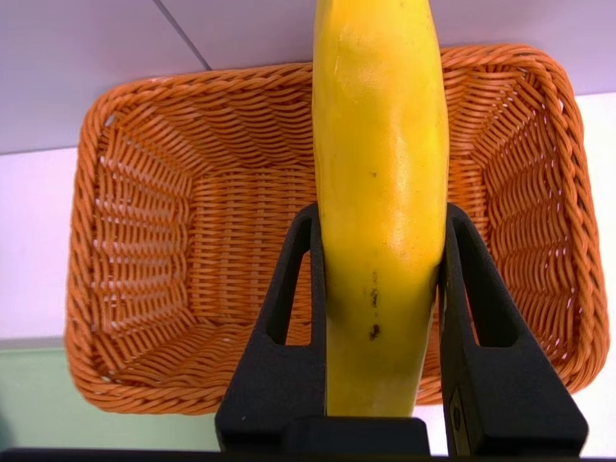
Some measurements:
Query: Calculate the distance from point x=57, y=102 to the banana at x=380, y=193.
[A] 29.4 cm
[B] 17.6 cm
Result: [A] 29.4 cm
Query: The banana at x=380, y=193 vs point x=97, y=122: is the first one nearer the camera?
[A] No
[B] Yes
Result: [B] Yes
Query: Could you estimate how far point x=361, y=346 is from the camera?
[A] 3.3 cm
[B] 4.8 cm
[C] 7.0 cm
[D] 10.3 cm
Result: [D] 10.3 cm
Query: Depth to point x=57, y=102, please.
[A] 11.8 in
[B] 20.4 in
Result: [A] 11.8 in
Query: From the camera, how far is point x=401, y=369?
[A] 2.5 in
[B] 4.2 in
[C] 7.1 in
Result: [B] 4.2 in
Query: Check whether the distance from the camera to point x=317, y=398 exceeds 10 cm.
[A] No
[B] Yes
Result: [A] No
